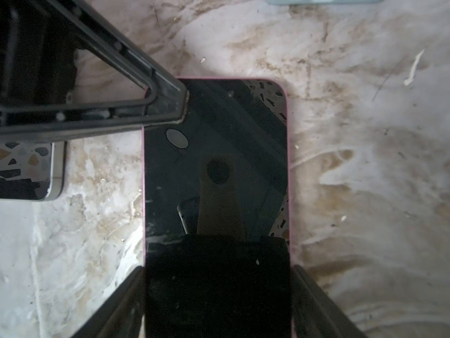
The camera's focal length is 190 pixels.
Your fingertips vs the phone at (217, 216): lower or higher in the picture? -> lower
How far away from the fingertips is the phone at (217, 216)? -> 3 centimetres
